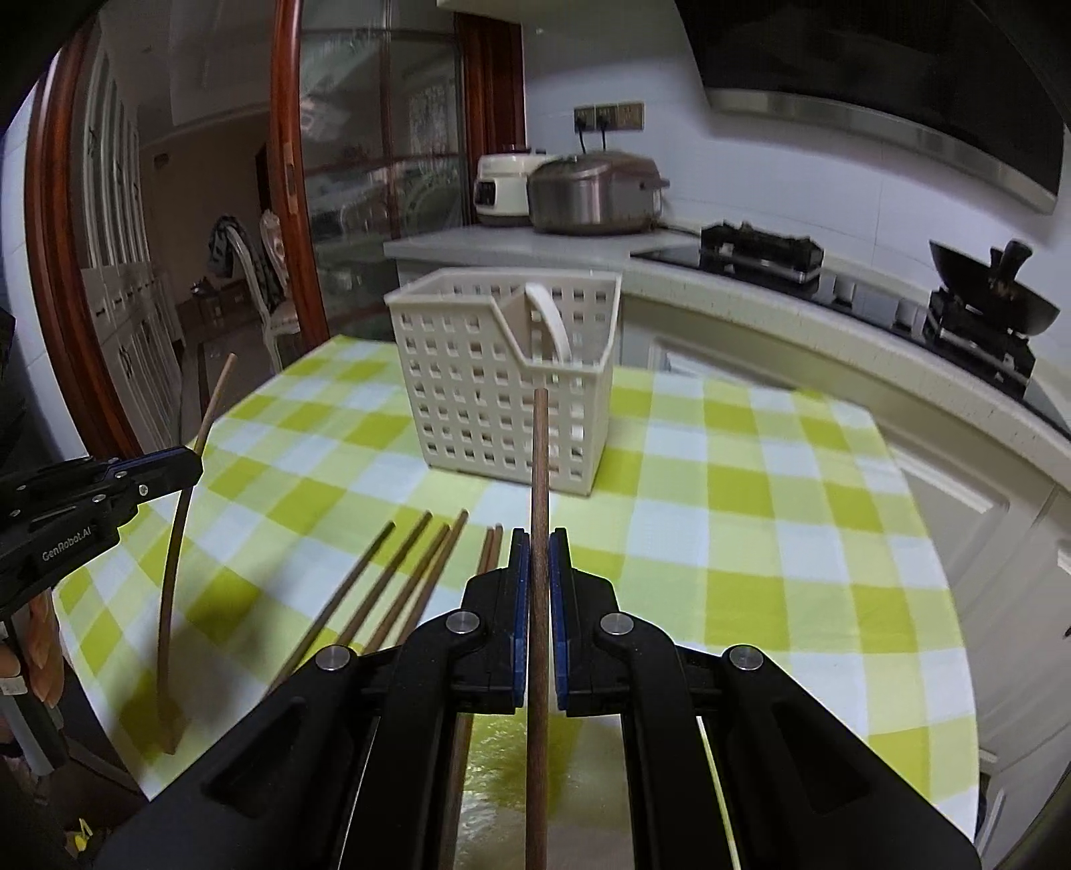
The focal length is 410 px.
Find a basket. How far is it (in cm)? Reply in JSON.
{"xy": [499, 395], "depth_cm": 27.9}
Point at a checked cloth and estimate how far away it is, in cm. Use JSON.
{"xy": [737, 509], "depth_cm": 29.1}
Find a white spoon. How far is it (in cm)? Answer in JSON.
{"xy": [553, 328], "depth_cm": 29.6}
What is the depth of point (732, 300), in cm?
46.5
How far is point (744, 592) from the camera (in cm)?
23.0
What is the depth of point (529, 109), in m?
1.119
